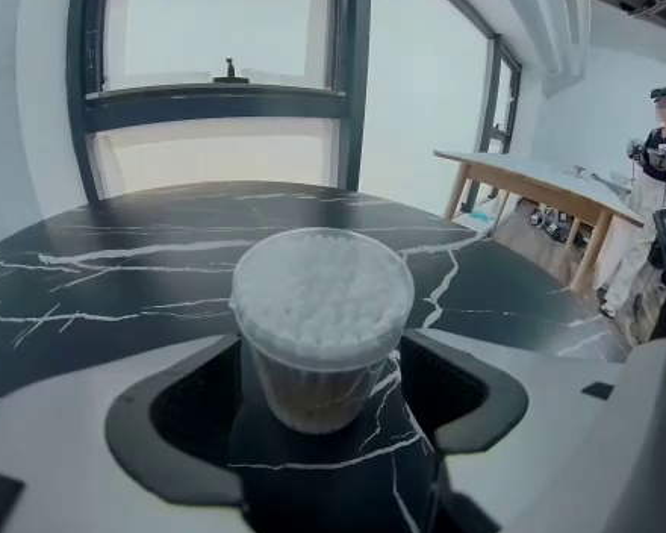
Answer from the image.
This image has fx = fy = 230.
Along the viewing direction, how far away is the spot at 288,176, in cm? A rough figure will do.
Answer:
roughly 83 centimeters
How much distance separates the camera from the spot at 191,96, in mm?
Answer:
roughly 454 millimeters
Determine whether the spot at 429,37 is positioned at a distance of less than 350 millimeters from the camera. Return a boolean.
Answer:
false
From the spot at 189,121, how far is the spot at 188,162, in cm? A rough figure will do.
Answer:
roughly 13 centimeters
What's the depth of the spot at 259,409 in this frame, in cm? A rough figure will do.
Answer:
roughly 11 centimeters
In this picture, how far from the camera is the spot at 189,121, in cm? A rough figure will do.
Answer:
roughly 52 centimeters
